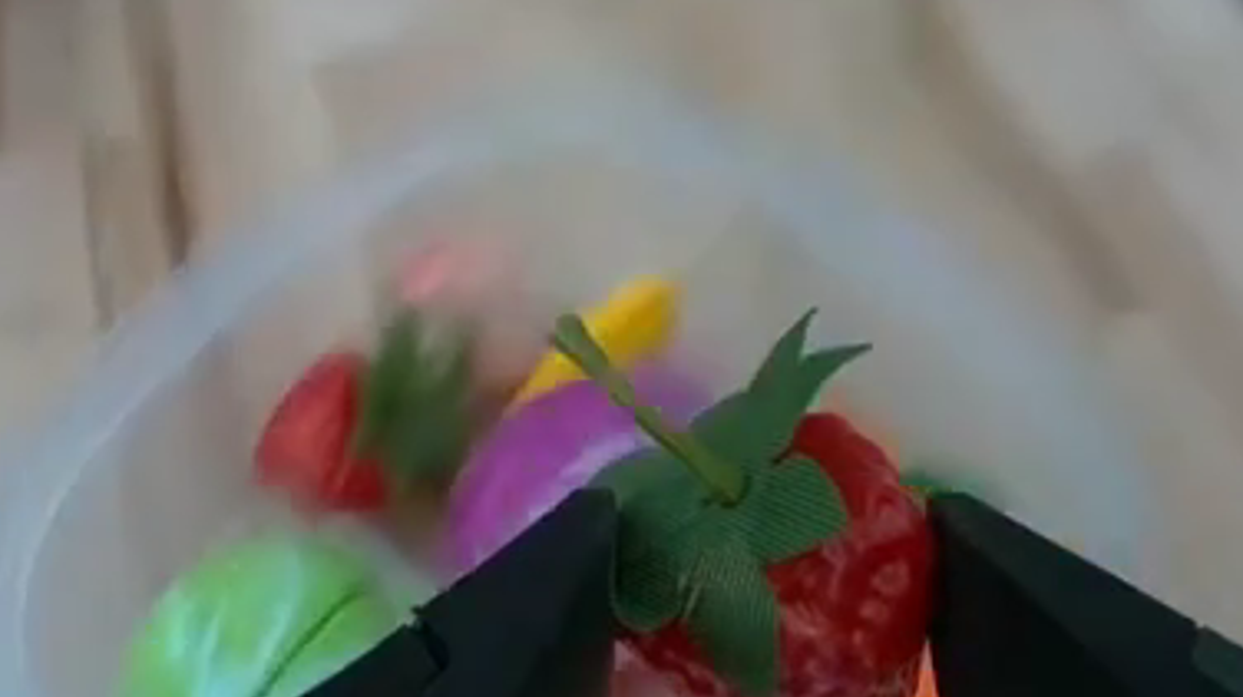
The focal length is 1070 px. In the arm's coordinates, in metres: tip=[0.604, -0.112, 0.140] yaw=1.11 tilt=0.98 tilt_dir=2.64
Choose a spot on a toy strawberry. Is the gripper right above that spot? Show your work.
Toy strawberry: pixel (775, 536)
Spot straight below the gripper: (769, 538)
Offset right in the image: about -0.002 m
Offset up in the image: about -0.005 m
Image right, in the arm's axes = (cos(yaw), sin(yaw)) = (cos(1.11), sin(1.11)) = (0.445, 0.896)
Image up, in the arm's axes = (-sin(yaw), cos(yaw)) = (-0.896, 0.445)
Move = offset right * image right + offset up * image up = -0.002 * (0.445, 0.896) + (-0.005) * (-0.896, 0.445) = (0.004, -0.004) m
Target = tip + move = (0.604, -0.112) + (0.004, -0.004) = (0.608, -0.116) m
Distance to move = sqrt(0.004^2 + (-0.004)^2) = 0.006 m
Lined up (within 0.02 m)? 0.006 < 0.02, so yes
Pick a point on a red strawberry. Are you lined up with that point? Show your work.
Red strawberry: pixel (371, 424)
Spot straight below the gripper: (769, 538)
Offset right in the image: about -0.065 m
Offset up in the image: about 0.064 m
Image right, in the arm's axes = (cos(yaw), sin(yaw)) = (cos(1.11), sin(1.11)) = (0.445, 0.896)
Image up, in the arm's axes = (-sin(yaw), cos(yaw)) = (-0.896, 0.445)
Move = offset right * image right + offset up * image up = -0.065 * (0.445, 0.896) + 0.064 * (-0.896, 0.445) = (-0.086, -0.030) m
Target = tip + move = (0.604, -0.112) + (-0.086, -0.030) = (0.518, -0.142) m
Distance to move = sqrt((-0.086)^2 + (-0.030)^2) = 0.091 m
Lined up (within 0.02 m)? 0.091 >= 0.02, so no
